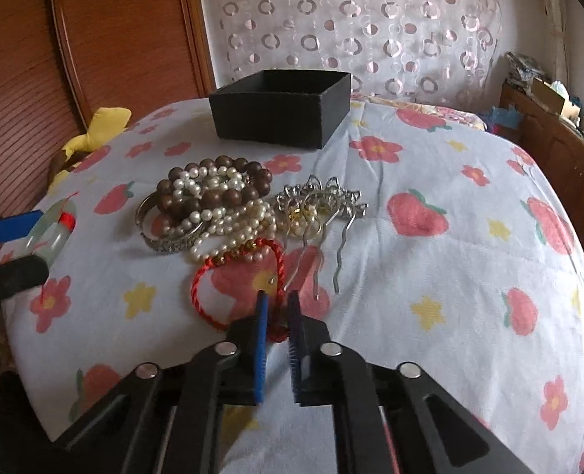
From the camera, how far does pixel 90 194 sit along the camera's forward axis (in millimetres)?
225

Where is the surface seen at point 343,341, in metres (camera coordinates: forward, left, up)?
(0.114, -0.025, -0.050)

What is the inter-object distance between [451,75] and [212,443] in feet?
7.251

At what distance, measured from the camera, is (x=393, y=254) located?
0.483 ft

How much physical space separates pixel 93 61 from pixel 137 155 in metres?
0.739

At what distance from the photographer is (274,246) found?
150mm

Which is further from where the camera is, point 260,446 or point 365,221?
point 365,221

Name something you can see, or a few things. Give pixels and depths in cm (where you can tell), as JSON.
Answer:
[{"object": "wooden headboard panel", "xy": [51, 61]}, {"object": "silver bangle", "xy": [163, 243]}, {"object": "open black box", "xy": [279, 108], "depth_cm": 21.5}, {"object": "red cord bracelet", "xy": [200, 292]}, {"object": "strawberry-and-flower bedspread", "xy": [464, 214], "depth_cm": 16.7}]

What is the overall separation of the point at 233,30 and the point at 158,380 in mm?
2369

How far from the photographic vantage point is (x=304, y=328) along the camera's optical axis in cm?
9.4

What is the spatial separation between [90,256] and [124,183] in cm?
10.4

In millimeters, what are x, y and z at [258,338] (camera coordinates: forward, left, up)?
(86, 12, -37)

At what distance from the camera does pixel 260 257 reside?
14.9 centimetres

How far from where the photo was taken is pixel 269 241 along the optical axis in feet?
0.501

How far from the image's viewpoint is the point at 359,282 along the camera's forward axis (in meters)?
0.136

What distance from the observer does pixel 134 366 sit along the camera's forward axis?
0.341 feet

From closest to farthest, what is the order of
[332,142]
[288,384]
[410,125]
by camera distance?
[288,384], [332,142], [410,125]

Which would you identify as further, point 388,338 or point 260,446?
point 388,338
